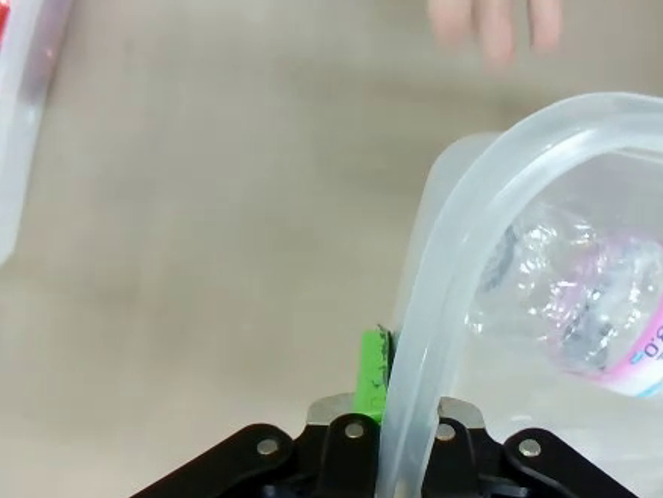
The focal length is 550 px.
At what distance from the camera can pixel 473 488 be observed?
0.299 ft

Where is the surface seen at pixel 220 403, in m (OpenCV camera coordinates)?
(-0.080, 0.110, 0.376)

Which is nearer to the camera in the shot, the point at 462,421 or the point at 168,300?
the point at 462,421

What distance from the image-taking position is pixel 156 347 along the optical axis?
14.28 inches

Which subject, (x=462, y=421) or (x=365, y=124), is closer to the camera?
(x=462, y=421)

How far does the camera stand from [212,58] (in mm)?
319

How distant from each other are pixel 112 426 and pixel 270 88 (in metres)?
0.268

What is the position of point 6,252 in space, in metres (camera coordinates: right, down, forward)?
(-0.223, 0.003, 0.333)

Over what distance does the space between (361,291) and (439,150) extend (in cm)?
10.5

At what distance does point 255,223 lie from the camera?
34.5 centimetres

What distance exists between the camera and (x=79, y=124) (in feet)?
1.060

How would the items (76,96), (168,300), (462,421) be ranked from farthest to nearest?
(168,300) > (76,96) > (462,421)

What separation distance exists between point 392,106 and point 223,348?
0.639 ft

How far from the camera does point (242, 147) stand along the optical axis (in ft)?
1.093

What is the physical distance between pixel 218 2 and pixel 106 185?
136 millimetres

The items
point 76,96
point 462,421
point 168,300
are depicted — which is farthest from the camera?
point 168,300

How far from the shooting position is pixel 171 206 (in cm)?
34.0

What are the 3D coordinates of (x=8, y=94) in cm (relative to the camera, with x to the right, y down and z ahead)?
(-16.7, -7.8, 24.1)

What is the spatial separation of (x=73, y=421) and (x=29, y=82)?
247mm

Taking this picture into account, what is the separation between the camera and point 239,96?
1.068 feet

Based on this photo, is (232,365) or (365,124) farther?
(232,365)

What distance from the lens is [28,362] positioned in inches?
14.19

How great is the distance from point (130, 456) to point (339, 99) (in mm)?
302
